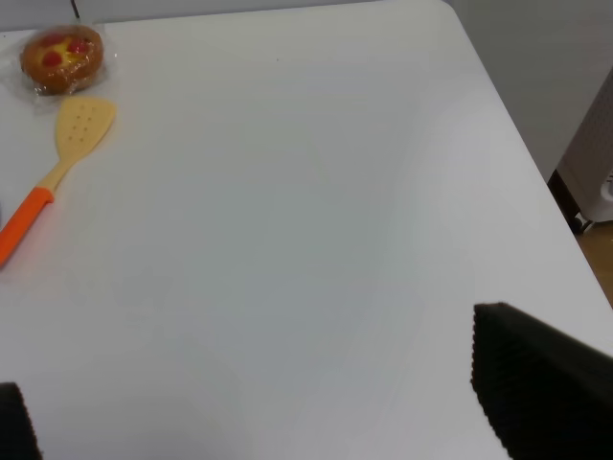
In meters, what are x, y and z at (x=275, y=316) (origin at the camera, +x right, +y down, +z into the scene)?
(-0.024, 0.061, 0.412)

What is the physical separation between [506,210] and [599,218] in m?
1.039

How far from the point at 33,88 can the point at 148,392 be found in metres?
0.337

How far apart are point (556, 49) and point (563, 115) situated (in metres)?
0.139

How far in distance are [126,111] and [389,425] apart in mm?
363

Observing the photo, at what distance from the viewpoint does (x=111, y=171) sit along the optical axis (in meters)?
0.495

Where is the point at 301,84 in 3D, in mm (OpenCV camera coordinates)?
(-7, -143, 572)

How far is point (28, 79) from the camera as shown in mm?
564

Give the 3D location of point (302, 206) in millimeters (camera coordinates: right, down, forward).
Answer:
(-5, -20, 477)

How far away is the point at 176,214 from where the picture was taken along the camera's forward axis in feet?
1.537

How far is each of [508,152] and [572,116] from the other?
1.443ft

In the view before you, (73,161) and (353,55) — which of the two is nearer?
(73,161)

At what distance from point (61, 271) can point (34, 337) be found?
5.4 centimetres

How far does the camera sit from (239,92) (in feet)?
1.846

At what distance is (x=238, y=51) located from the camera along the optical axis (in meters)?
0.603

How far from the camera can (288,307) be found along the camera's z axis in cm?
41.8

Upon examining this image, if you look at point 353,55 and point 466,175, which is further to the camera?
point 353,55

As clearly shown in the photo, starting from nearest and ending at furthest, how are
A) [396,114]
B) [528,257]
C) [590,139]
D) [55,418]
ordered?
[55,418]
[528,257]
[396,114]
[590,139]

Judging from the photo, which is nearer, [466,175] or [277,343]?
[277,343]

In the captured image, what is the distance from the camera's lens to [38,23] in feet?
2.015

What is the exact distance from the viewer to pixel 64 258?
0.439m

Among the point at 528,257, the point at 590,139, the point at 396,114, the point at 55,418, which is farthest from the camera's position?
the point at 590,139

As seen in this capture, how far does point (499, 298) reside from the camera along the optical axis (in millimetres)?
427
